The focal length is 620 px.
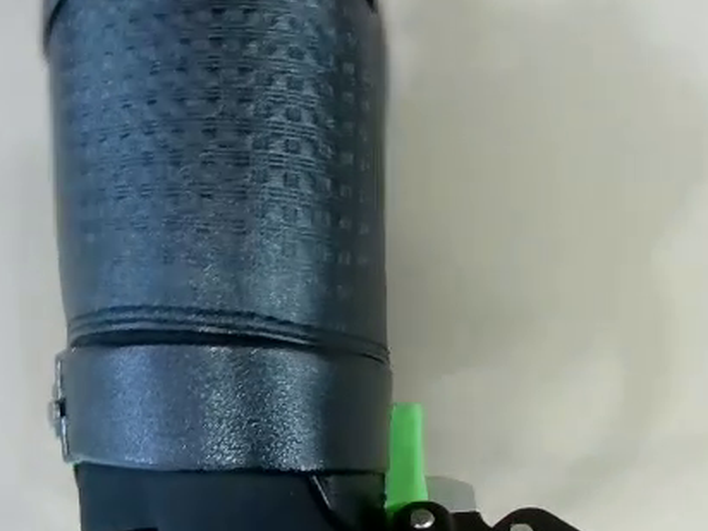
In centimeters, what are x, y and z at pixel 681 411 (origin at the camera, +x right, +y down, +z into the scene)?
(12.3, 5.5, 20.8)

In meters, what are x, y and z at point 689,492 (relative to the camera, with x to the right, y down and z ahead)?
(0.142, 0.096, 0.225)

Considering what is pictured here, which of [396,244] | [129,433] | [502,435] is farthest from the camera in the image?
[502,435]

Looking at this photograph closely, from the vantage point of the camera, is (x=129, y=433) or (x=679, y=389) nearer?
(x=129, y=433)

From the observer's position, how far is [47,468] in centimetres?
23.5

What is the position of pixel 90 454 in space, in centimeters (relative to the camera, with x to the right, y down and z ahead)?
(-4.7, 3.3, 10.0)

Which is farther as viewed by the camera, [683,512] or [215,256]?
[683,512]

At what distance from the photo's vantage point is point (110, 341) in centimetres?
10.0

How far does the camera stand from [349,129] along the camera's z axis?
0.373ft

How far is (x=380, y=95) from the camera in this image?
0.403ft

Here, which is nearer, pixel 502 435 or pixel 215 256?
pixel 215 256

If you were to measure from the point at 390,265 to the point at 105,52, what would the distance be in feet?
0.35

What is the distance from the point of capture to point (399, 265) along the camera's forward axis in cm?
18.9

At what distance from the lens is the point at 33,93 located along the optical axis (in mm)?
171

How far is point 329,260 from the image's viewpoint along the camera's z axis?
10.7 cm

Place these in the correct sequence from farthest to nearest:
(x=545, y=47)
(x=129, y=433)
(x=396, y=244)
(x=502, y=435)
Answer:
(x=502, y=435) > (x=396, y=244) > (x=545, y=47) > (x=129, y=433)

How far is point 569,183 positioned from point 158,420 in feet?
0.44

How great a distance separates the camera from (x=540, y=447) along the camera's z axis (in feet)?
0.71

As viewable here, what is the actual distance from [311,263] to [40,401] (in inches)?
6.73

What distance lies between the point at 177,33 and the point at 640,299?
0.526ft

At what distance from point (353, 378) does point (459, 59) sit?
0.10 m

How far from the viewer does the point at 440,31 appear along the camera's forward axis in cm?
16.0
